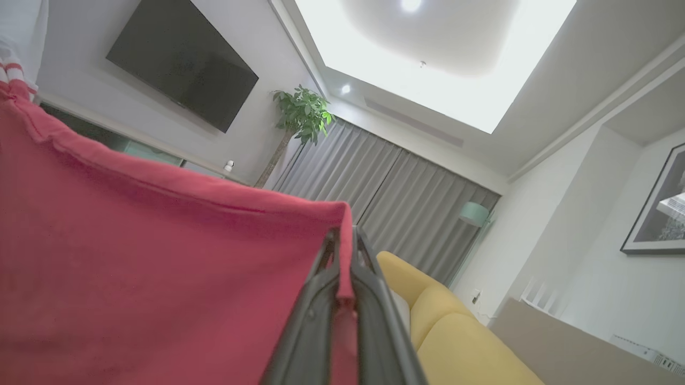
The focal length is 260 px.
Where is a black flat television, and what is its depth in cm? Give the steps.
Pixel: (182, 85)
Edge pixels: (129, 18), (249, 94)
Size in pixels = sqrt((249 - 129)**2 + (94 - 18)**2) = 142 px
Actual size ~ 120.6 cm
Distance = focal length * actual size / size in pixels = 260 * 120.6 / 142 = 220.8 cm
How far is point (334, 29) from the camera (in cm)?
282.8
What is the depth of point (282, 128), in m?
3.63
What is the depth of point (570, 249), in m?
1.58
